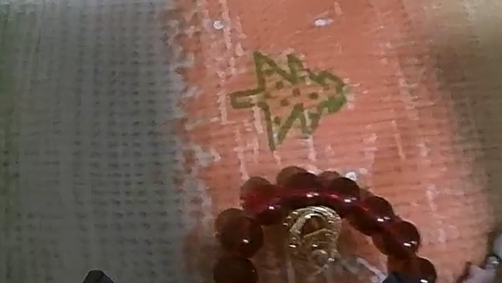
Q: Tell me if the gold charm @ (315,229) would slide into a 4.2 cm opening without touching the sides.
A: Yes.
